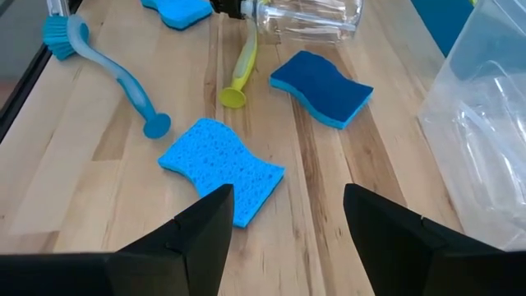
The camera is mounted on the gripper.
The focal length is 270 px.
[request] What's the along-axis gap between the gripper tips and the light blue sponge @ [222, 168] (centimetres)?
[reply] 12.6 centimeters
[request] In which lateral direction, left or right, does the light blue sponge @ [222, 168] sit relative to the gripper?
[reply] Left
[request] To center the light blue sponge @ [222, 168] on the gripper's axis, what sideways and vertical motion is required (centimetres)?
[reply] 5.3 centimeters to the left, 4.7 centimeters down
